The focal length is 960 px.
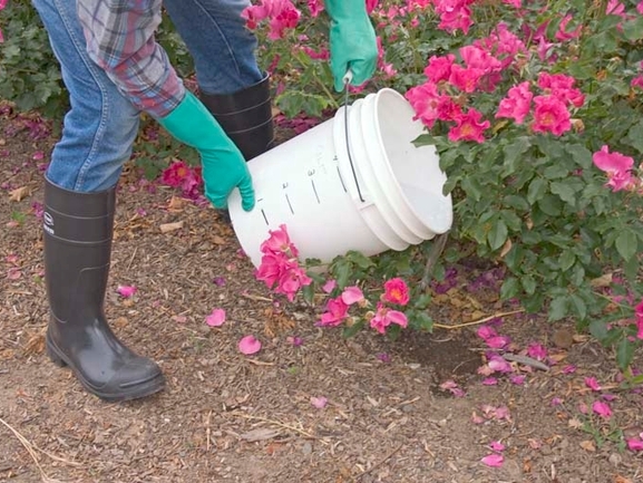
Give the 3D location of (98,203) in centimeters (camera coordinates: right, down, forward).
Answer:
(-46, -8, 196)

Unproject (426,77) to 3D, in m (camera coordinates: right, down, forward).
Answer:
(0.26, -0.41, 2.40)

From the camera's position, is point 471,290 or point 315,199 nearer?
point 315,199

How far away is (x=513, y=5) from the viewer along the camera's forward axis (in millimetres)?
2326

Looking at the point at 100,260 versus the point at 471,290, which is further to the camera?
the point at 471,290

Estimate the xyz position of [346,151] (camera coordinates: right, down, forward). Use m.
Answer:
(0.05, -0.19, 2.01)

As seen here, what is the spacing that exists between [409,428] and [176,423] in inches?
19.8

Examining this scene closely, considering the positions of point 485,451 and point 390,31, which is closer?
point 485,451

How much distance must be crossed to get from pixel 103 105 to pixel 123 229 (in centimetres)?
95

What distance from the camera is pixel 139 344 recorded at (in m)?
2.30

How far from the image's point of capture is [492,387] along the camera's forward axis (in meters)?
2.17

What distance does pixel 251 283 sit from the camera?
250 centimetres

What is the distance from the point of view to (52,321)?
7.04 feet

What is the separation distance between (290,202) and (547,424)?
2.43ft

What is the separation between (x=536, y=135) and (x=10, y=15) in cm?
168

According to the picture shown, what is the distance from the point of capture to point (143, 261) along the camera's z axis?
2594 mm

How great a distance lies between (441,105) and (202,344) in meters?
0.84

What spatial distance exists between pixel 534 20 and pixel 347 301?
33.3 inches

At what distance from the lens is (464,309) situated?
241cm

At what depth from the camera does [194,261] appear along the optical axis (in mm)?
2593

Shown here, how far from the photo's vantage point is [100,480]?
195 cm
